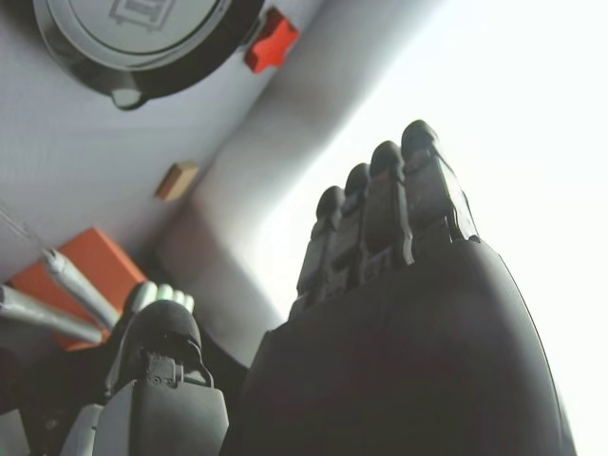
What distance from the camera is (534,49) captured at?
30.6 cm

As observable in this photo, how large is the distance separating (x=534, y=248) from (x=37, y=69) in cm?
48.6

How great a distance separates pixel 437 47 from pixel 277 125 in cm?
21.0

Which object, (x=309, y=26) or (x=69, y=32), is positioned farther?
(x=309, y=26)

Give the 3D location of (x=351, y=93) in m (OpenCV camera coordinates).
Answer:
(0.032, -0.180, 0.378)

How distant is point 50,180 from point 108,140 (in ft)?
0.193

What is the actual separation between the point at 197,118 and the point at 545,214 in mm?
411

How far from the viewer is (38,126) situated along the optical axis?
0.705ft

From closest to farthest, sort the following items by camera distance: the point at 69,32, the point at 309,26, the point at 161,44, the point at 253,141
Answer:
the point at 69,32 → the point at 161,44 → the point at 309,26 → the point at 253,141

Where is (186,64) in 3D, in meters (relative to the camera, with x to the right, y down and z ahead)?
(-0.114, -0.147, 0.257)

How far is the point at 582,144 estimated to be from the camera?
32.1 centimetres

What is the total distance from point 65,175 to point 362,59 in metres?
0.323

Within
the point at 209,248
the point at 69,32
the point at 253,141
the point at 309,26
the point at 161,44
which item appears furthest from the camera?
the point at 209,248

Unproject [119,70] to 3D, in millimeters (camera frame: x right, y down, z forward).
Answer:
(-143, -119, 214)

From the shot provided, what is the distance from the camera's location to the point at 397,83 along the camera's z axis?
14.12 inches

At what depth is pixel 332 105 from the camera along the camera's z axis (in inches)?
15.36

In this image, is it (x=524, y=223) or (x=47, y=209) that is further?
(x=524, y=223)

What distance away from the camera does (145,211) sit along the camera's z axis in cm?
43.3

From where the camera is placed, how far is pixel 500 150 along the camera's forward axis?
35.2 centimetres

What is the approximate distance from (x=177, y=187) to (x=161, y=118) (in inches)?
4.97

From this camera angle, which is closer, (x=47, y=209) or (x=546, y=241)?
(x=47, y=209)

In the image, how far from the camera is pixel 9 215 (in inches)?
10.13

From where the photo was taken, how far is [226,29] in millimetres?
257
